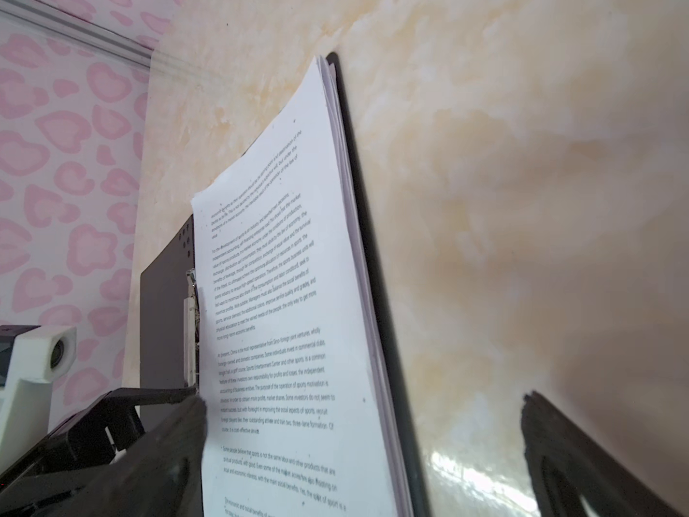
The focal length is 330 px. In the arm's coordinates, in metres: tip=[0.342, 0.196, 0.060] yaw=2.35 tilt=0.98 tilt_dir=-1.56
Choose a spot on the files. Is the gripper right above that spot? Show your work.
Files: pixel (292, 313)
Where the gripper would land: (451, 377)
Offset right in the image ≈ -0.107 m
Offset up in the image ≈ 0.017 m
Image right, in the arm's axes = (cos(yaw), sin(yaw)) = (cos(2.35), sin(2.35)) = (-0.703, 0.711)
Image up, in the arm's axes = (-sin(yaw), cos(yaw)) = (-0.711, -0.703)
Move = offset right × image right + offset up × image up = -0.107 × (-0.703, 0.711) + 0.017 × (-0.711, -0.703) = (0.063, -0.088) m
Goal = tip + move = (0.342, 0.196) + (0.063, -0.088) = (0.405, 0.108) m
Distance to move = √(0.063² + (-0.088)²) = 0.108 m
Lined up (within 0.02 m)? 0.108 ≥ 0.02, so no
